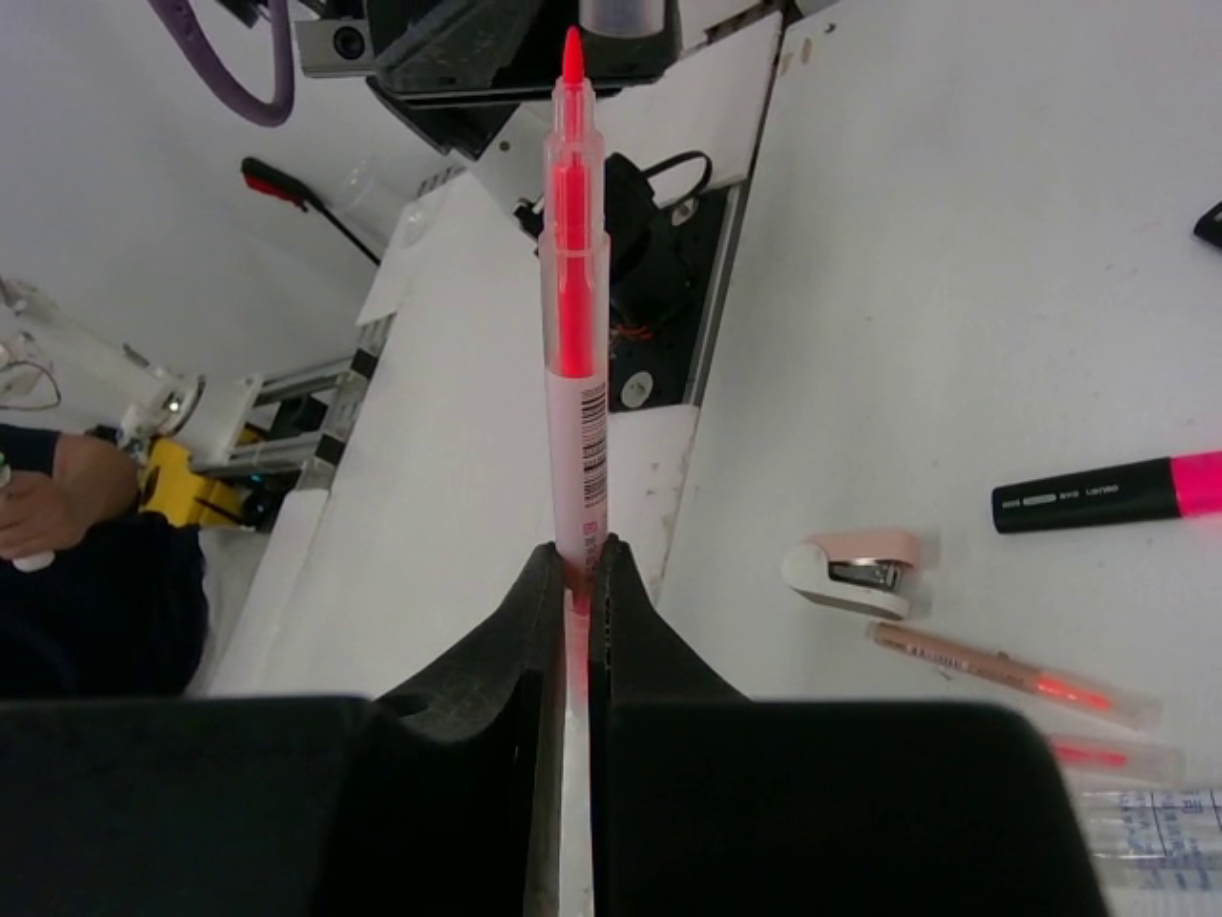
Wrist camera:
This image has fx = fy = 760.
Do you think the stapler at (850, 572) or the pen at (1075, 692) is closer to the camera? That would be the pen.
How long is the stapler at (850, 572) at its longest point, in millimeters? About 57 mm.
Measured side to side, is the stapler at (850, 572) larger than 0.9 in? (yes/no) yes
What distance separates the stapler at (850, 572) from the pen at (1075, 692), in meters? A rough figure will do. roughly 0.11 m
